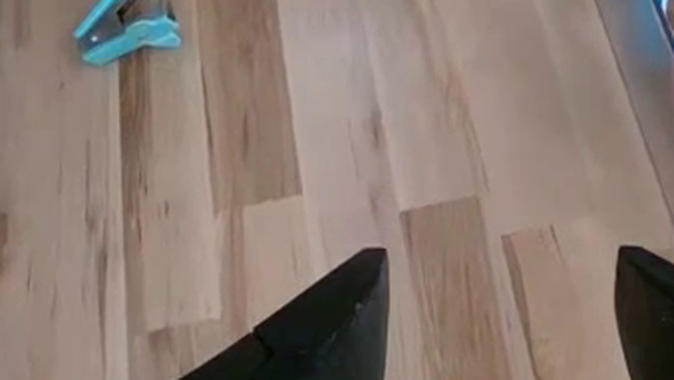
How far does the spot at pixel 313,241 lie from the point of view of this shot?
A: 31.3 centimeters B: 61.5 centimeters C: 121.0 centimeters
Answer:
A
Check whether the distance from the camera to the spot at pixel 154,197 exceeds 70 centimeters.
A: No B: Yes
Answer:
A
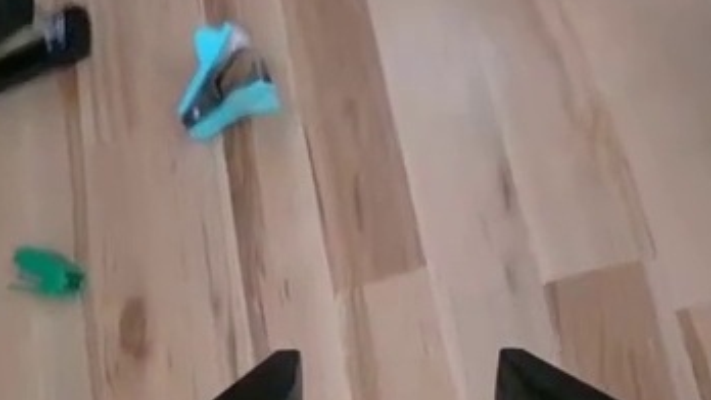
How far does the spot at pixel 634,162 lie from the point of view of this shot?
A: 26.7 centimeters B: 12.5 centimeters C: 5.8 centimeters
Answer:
A
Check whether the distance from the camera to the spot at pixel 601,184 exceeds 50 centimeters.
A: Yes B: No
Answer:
B
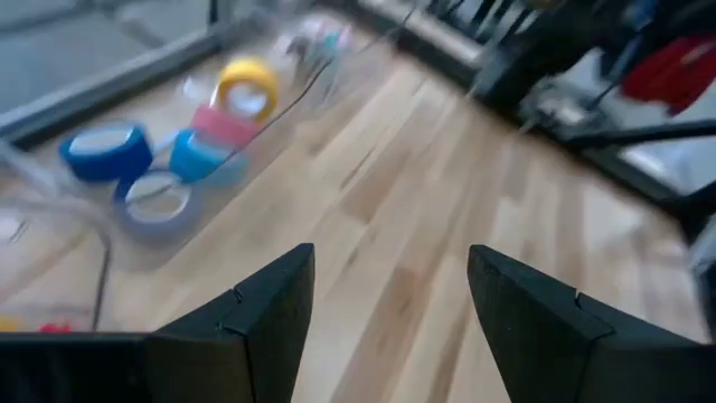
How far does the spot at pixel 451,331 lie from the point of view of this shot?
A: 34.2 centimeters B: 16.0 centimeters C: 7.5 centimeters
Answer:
A
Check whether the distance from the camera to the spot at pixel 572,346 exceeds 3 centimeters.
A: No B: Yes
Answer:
B
